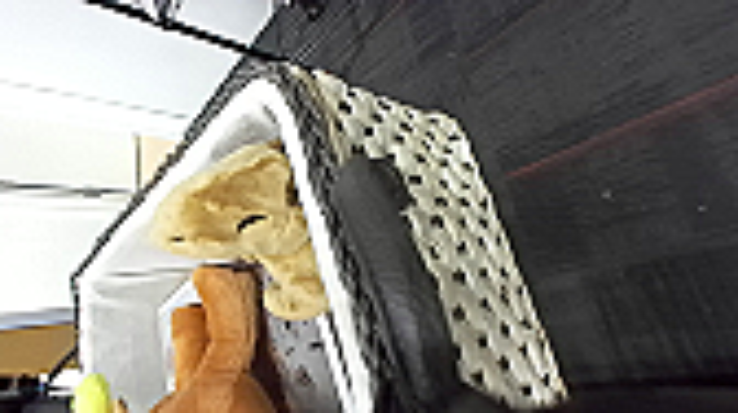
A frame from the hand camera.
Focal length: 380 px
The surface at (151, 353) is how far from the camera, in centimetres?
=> 42.4 centimetres.
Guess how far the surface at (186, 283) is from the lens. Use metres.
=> 0.435 metres.
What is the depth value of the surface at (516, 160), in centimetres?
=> 65.9 centimetres.
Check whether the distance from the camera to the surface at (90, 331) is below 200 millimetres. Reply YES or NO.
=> NO.
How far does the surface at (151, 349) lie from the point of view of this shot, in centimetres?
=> 42.6 centimetres.
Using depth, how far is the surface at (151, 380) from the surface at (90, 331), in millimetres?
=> 82 millimetres.
